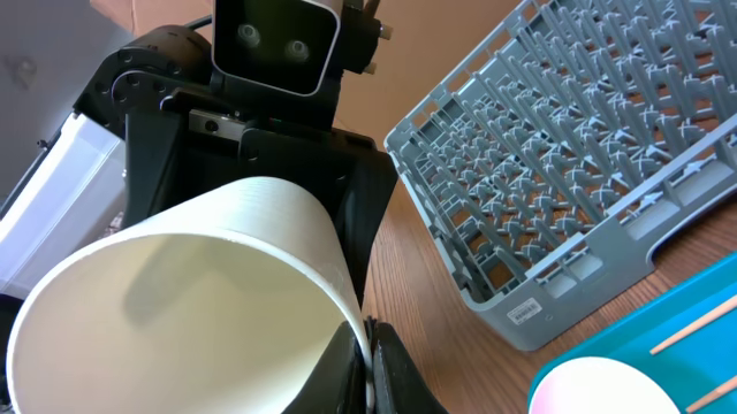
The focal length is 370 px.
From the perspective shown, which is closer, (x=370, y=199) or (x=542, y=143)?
(x=370, y=199)

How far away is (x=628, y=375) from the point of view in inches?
12.49

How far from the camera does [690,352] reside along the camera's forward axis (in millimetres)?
328

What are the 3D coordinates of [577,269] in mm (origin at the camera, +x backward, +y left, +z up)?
(-375, -215, -65)

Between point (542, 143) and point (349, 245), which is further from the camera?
point (542, 143)

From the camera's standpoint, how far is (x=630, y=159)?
0.45 meters

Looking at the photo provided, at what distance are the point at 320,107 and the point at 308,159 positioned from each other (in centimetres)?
2.4

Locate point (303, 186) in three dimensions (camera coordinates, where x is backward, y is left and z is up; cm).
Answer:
(-16.7, 2.7, 0.8)

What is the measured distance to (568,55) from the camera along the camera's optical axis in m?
0.60

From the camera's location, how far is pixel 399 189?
0.82 meters

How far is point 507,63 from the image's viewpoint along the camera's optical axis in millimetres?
690

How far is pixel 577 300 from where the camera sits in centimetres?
38.7

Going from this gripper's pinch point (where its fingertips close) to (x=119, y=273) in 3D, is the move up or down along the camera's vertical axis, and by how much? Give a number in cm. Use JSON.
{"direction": "up", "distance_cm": 1.7}

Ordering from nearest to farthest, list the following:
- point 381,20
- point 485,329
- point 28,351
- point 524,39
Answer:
point 28,351 → point 485,329 → point 524,39 → point 381,20

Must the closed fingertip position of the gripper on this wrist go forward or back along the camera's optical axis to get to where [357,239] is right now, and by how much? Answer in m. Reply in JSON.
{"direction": "forward", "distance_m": 0.051}

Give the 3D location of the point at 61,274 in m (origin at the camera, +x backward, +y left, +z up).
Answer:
(-0.076, 0.062, -0.014)

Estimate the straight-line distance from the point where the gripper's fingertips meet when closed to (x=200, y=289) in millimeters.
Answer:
62

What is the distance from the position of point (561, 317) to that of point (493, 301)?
81 millimetres

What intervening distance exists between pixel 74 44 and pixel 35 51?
0.28 m

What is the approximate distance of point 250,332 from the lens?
0.430 ft

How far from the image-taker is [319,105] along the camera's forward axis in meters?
0.16

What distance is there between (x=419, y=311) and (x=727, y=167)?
0.40 meters

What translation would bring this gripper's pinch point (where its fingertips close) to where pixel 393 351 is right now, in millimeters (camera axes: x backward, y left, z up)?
(20, -6, 5)

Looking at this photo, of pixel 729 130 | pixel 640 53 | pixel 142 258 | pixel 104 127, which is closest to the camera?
pixel 142 258

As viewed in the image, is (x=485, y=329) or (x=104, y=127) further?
(x=485, y=329)

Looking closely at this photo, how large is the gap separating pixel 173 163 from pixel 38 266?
23.9 cm

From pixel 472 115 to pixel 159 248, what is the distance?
2.259ft
